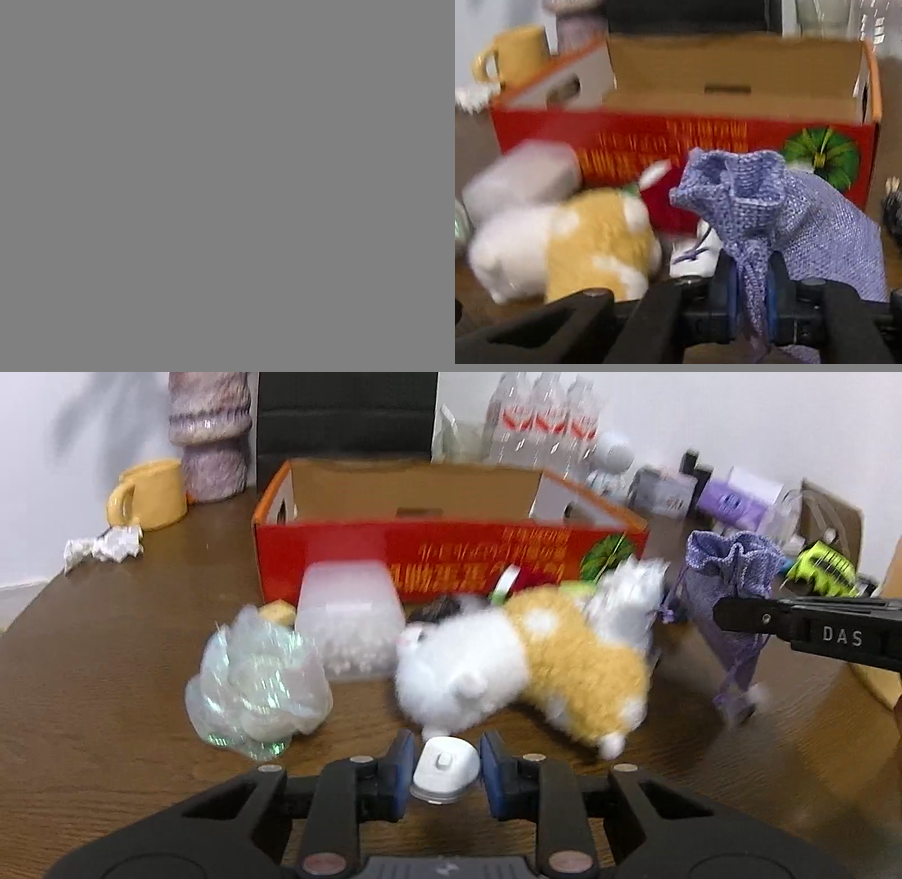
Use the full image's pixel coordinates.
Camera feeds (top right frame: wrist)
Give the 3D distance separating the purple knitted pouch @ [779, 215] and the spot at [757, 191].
1.0 cm
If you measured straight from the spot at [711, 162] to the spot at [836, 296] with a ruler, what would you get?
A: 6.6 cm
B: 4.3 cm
A
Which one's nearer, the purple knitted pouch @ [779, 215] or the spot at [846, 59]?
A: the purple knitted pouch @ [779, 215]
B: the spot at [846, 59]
A
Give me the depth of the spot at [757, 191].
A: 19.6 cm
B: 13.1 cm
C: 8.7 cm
B
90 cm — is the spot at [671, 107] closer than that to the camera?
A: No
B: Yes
B
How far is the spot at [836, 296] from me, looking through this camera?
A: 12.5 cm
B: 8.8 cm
B
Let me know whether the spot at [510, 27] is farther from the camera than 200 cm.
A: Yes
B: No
B
